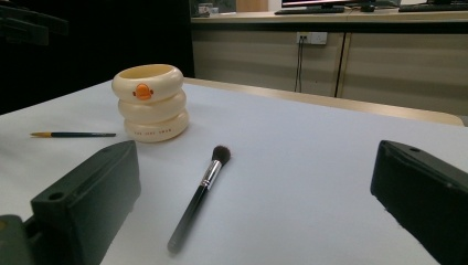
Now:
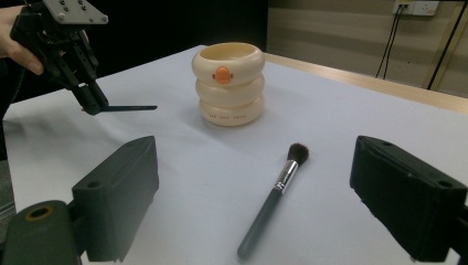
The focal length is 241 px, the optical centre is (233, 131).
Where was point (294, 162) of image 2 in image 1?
[217, 162]
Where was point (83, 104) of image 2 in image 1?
moved
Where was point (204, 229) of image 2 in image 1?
[134, 235]
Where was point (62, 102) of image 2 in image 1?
out of view
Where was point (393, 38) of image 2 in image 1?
[301, 62]
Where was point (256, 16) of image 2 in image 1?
[181, 48]
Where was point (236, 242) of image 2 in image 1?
[167, 239]
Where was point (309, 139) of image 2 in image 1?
[232, 143]
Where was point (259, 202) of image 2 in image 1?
[188, 201]
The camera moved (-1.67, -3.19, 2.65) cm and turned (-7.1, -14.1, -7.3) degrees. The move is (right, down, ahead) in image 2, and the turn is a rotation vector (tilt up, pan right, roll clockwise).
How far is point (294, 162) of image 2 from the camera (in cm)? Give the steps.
Same point in image 1: (217, 162)
Lens distortion: small
Corrected for the turn = (217, 162) rotated by (7.1, 14.1, 7.3) degrees = (275, 134)
Shift in y = 134 − 162 = -28 px
Pixels from centre = 134 − 131 = 3 px
Depth = (focal length × move down − pixels from centre × move ahead) / shift = (241 × (-3.19) − 3 × 2.65) / (-28) = (-768.79 − 7.95) / (-28) = -776.74 / (-28) = 27.7 cm
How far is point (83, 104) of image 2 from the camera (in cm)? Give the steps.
Same point in image 1: it moved, so can't triangulate
Depth ≈ 31.3 cm
